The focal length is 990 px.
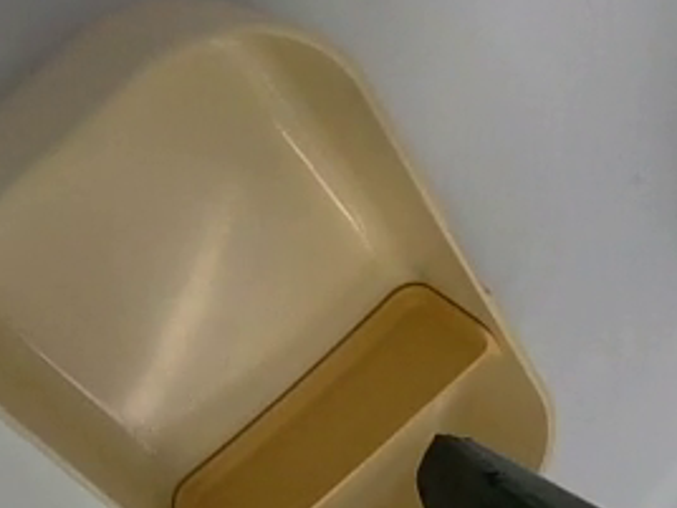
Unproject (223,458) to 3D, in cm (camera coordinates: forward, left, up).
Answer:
(27.7, 3.3, -5.8)

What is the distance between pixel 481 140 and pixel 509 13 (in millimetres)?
34

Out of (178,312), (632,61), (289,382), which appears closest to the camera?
(178,312)

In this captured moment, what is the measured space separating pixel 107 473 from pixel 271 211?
8.0cm

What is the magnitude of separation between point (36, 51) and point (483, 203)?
5.55 inches

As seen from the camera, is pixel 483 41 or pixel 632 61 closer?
pixel 483 41

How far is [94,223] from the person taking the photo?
23.0 cm

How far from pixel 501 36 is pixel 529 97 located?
0.073 feet

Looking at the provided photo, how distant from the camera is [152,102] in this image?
0.227 meters

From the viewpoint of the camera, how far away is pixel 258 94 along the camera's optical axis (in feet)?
0.788

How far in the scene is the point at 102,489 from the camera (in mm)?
233

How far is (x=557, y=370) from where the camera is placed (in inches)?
13.67

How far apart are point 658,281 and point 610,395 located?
44 millimetres

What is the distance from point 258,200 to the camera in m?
0.253

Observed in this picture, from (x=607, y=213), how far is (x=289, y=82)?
132mm

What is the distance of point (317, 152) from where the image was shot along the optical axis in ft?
0.842

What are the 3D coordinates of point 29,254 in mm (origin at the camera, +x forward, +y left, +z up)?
(224, 72, 0)

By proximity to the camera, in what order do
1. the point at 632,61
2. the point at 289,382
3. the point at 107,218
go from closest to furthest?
the point at 107,218
the point at 289,382
the point at 632,61

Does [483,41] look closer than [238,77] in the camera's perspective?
No

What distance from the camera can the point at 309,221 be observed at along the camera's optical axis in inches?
10.38

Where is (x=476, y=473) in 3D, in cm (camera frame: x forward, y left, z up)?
(13.4, -1.8, -2.9)

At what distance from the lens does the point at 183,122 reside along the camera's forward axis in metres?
0.233

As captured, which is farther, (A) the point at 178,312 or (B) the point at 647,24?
(B) the point at 647,24
